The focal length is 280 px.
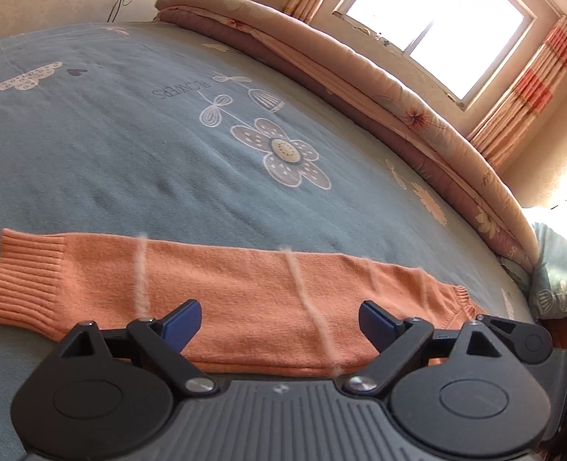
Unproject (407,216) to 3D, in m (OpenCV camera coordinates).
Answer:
(0.249, -0.028, 0.518)

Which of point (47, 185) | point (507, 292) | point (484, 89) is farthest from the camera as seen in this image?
point (484, 89)

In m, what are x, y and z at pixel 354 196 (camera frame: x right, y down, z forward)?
(0.120, -0.058, 0.452)

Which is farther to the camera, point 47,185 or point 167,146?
point 167,146

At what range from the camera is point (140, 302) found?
166mm

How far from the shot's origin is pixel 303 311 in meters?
0.232

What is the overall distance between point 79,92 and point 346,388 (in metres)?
0.451

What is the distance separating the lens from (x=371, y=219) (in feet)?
1.397

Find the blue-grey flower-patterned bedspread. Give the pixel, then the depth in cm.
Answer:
(99, 144), 24.5 cm

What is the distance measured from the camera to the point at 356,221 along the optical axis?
0.398 meters

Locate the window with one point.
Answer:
(436, 37)

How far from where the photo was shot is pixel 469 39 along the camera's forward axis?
60.95 inches

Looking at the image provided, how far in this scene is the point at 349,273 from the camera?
0.983ft

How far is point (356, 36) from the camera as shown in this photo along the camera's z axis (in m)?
1.867

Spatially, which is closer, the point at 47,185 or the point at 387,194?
the point at 47,185

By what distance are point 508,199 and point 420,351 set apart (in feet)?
3.449

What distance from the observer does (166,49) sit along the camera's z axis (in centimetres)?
51.8

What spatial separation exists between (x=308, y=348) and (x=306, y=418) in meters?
0.169

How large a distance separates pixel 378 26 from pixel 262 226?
8.296 ft
